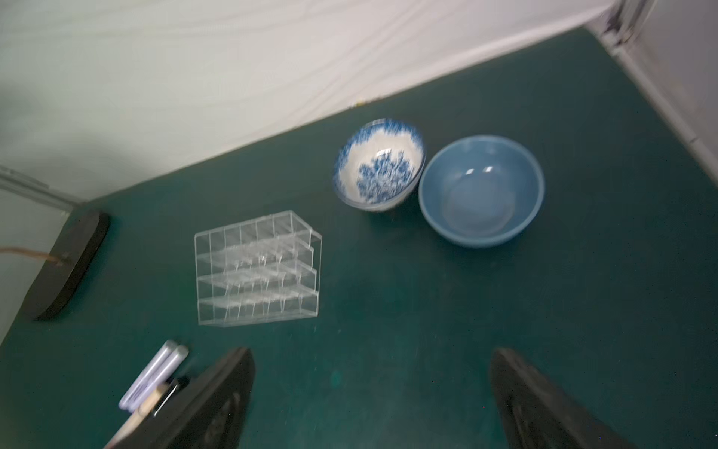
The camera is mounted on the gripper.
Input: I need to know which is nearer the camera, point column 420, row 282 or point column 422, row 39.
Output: point column 420, row 282
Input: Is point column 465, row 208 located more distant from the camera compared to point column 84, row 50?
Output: no
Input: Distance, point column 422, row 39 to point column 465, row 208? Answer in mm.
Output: approx. 260 mm
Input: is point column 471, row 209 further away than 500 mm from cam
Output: no
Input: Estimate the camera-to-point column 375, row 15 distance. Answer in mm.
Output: approx. 360 mm
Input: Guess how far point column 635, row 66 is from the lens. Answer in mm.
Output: approx. 323 mm
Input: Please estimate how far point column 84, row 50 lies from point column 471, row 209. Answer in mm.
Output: approx. 609 mm
